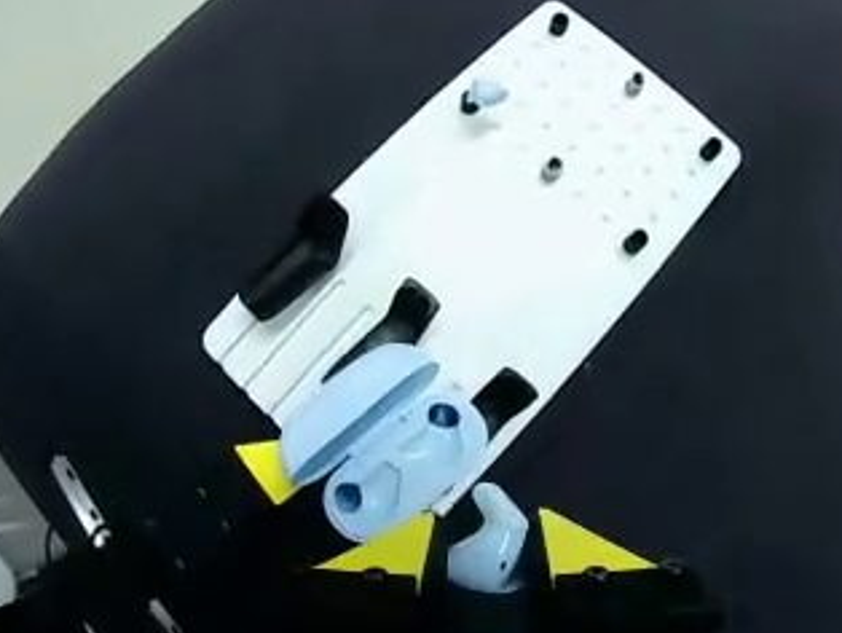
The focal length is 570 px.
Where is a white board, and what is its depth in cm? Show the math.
Pixel: (518, 253)
Edges: (371, 159), (586, 358)
Span in the image = sqrt((586 - 371)^2 + (358 - 159)^2) = 293 px
Real span ≈ 15.8 cm
Depth = focal length * real span / span in the image = 570 * 15.8 / 293 = 30.7 cm
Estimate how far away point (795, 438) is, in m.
0.30
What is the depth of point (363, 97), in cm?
30.7
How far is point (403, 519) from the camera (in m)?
0.14
